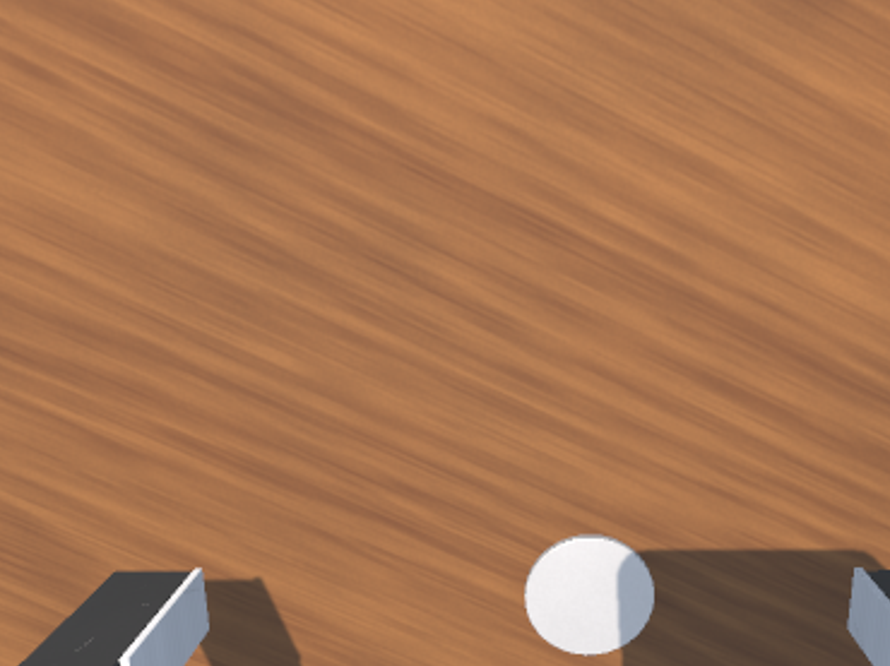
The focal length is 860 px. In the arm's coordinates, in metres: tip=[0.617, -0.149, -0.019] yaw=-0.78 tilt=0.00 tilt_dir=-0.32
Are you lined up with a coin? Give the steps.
Coin: pixel (588, 595)
Spot straight below the gripper: (526, 554)
Error right in the picture ≈ 0.011 m
Error up in the picture ≈ -0.007 m
Picture right, in the arm's axes = (cos(yaw), sin(yaw)) = (cos(-0.78), sin(-0.78)) = (0.711, -0.703)
Picture up, in the arm's axes = (-sin(yaw), cos(yaw)) = (0.703, 0.711)
Move = error right × picture right + error up × picture up = 0.011 × (0.711, -0.703) + (-0.007) × (0.703, 0.711) = (0.003, -0.013) m
Target = tip + move = (0.617, -0.149) + (0.003, -0.013) = (0.620, -0.162) m
Distance to move = √(0.003² + (-0.013)²) = 0.013 m
Lined up (within 0.02 m)? 0.013 < 0.02, so yes
